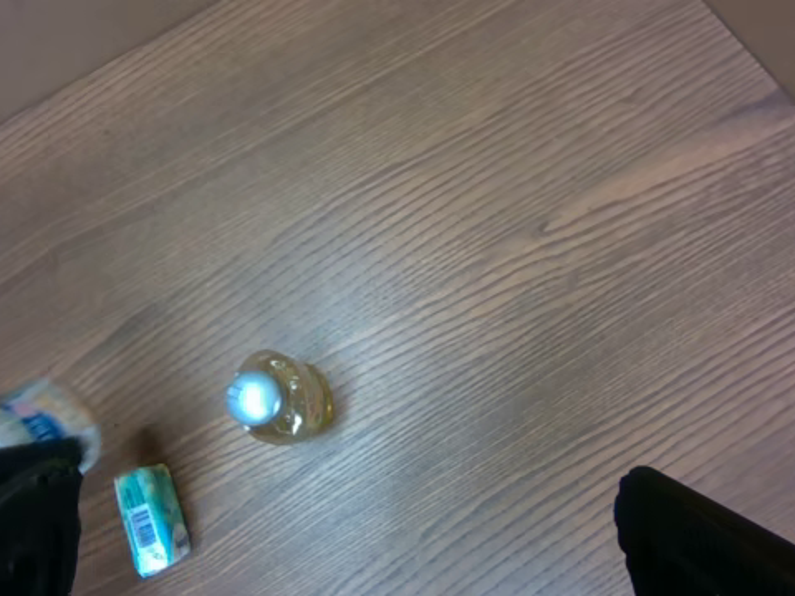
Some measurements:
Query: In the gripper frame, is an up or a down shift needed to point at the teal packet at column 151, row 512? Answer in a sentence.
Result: In the gripper's frame, pointing straight at the teal packet at column 151, row 512 requires the gripper to move down.
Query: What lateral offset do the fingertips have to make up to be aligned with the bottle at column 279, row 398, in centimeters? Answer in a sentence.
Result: The lateral offset of the bottle at column 279, row 398 from the gripper fingertips is 5.8cm left.
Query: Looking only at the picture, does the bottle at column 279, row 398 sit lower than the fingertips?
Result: No.
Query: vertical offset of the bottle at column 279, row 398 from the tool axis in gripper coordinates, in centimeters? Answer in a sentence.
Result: The up/down offset of the bottle at column 279, row 398 from the tool axis, in the gripper's frame, is 14.7cm down.
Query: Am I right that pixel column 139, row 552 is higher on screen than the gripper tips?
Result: No.
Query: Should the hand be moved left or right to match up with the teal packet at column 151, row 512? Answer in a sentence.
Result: Aligning the TCP with the teal packet at column 151, row 512 requires a shift to the left.
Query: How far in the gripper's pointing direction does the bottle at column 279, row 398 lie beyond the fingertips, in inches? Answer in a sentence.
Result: The forward offset of the bottle at column 279, row 398 from the gripper's fingertips along the gripper's pointing direction is 9.3in.
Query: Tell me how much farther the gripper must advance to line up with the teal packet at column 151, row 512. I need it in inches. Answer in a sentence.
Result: The fingertips would draw even with the teal packet at column 151, row 512 after a forward move of 8.9in.
